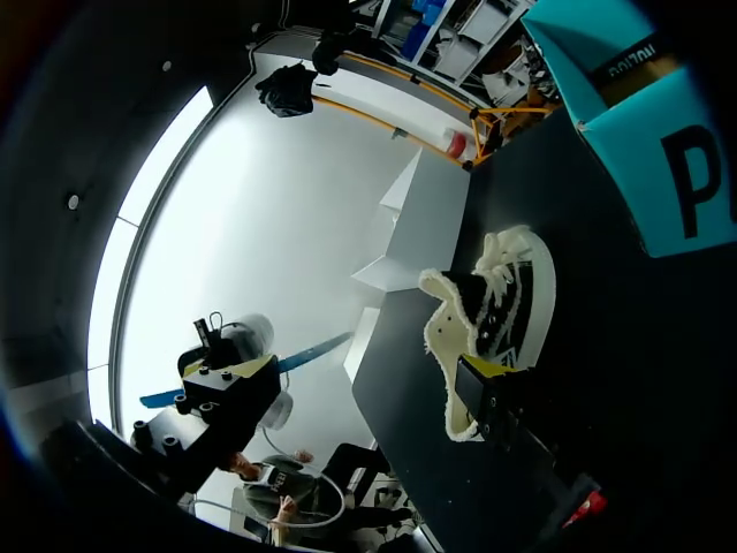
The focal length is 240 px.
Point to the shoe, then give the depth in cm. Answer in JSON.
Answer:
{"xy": [499, 301], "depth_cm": 20.6}

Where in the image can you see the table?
(600, 380)

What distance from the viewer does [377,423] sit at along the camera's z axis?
1.614ft

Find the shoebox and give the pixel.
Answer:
(645, 161)

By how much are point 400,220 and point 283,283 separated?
4.301ft

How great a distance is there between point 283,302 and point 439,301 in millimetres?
1328

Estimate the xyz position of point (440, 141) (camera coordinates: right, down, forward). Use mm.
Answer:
(673, -1276, 2001)

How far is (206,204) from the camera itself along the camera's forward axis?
4.934 feet

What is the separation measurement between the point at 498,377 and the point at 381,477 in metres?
1.912

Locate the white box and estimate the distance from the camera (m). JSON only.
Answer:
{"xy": [419, 225], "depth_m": 0.470}

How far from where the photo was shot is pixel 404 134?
128.3 cm

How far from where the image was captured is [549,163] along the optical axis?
262mm

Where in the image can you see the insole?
(309, 351)

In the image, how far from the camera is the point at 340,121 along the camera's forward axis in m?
1.749

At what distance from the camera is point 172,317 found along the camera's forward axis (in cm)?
136.6

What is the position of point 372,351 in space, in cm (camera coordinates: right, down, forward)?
(0.8, 24.5, 74.4)

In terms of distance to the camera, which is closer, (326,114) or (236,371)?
(236,371)

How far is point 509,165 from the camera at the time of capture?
0.373 meters

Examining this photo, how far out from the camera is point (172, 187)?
1435 mm

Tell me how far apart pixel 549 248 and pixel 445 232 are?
26.2 centimetres

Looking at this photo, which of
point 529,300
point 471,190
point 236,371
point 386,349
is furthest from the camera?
point 386,349
